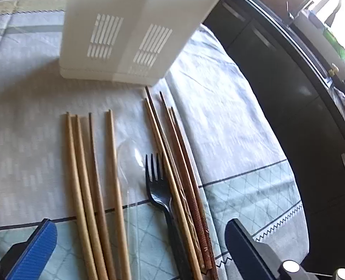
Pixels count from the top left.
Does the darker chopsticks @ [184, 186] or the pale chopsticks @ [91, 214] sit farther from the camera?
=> The darker chopsticks.
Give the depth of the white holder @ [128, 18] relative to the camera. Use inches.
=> Approx. 7.2 inches.
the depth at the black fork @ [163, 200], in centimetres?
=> Approx. 21.2 centimetres.
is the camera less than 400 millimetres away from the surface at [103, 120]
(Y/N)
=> Y.
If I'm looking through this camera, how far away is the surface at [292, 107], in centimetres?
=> Approx. 77.9 centimetres.
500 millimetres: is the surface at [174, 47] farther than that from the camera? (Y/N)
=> N.
